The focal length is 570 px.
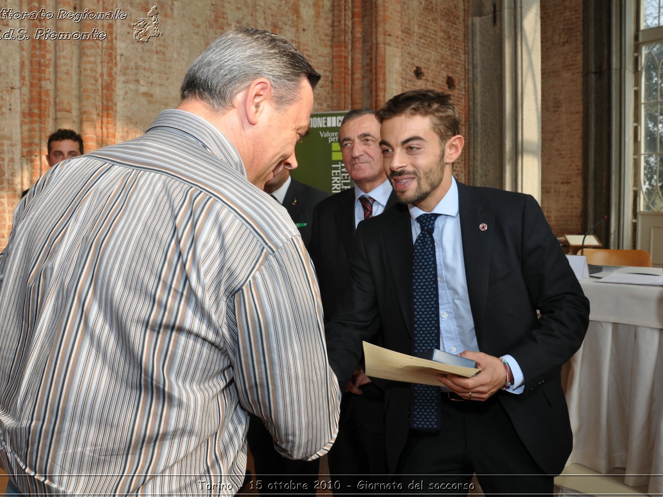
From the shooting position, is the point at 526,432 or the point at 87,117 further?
the point at 87,117

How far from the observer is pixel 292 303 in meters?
1.06

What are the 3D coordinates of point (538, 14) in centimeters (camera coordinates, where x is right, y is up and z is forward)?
(277, 312, 763)

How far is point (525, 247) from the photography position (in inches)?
84.9

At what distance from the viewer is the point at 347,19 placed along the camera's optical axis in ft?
32.3

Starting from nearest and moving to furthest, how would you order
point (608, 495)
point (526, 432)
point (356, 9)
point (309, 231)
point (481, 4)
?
point (526, 432) < point (608, 495) < point (309, 231) < point (481, 4) < point (356, 9)

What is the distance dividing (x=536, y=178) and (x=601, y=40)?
7376 mm

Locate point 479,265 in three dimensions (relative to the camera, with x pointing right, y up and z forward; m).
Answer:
(0.56, -0.06, 2.15)

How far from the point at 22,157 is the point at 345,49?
18.3ft

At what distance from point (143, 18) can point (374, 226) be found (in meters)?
6.23

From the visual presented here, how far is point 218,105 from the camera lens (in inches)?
51.0

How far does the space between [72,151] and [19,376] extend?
398 centimetres

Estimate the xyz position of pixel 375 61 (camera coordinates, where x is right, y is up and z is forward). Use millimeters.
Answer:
(746, 3212, 9814)

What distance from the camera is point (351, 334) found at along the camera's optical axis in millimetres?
2329

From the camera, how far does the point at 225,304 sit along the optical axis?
3.45 ft

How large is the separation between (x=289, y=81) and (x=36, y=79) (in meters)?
6.29

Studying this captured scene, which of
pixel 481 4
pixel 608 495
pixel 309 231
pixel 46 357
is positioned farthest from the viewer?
pixel 481 4

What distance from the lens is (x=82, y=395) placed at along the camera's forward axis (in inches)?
40.7

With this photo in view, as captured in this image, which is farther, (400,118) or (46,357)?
(400,118)

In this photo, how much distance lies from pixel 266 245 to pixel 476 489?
3221 mm

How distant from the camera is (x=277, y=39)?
4.43 ft

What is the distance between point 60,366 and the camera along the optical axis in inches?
40.5

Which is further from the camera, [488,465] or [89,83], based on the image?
[89,83]
